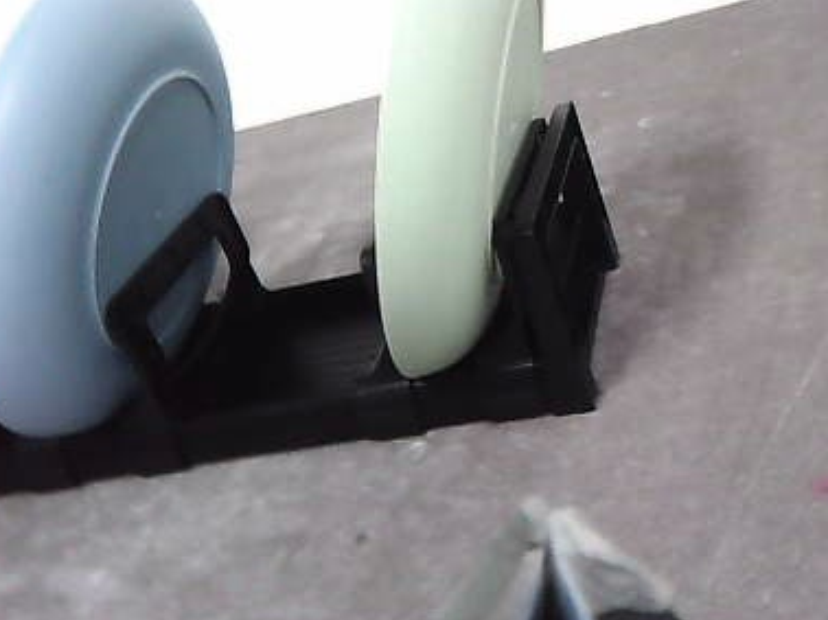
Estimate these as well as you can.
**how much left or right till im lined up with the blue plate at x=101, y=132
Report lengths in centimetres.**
About 15.6 centimetres left.

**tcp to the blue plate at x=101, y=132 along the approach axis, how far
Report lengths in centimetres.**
About 23.5 centimetres along the axis.

